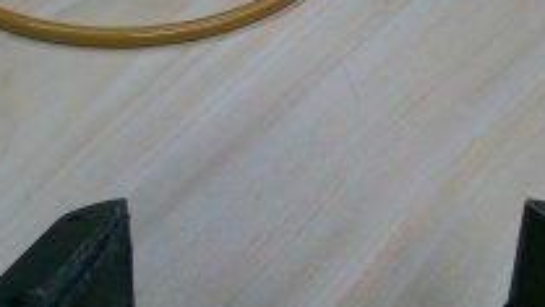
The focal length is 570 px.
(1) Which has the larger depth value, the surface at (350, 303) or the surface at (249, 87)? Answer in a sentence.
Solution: Comparing the surface at (350, 303) with the surface at (249, 87), the object at greater depth is the surface at (249, 87).
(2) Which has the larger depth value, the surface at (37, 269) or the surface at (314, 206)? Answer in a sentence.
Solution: Comparing the surface at (37, 269) with the surface at (314, 206), the object at greater depth is the surface at (314, 206).
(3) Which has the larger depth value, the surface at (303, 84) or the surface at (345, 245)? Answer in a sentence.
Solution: Comparing the surface at (303, 84) with the surface at (345, 245), the object at greater depth is the surface at (303, 84).
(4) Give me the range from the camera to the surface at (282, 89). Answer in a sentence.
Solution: As far as I can tell, the surface at (282, 89) is 16.6 centimetres from the camera.
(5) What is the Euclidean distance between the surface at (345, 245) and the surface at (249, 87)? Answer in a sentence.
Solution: Going straight from the surface at (345, 245) to the surface at (249, 87) covers 5.5 centimetres.
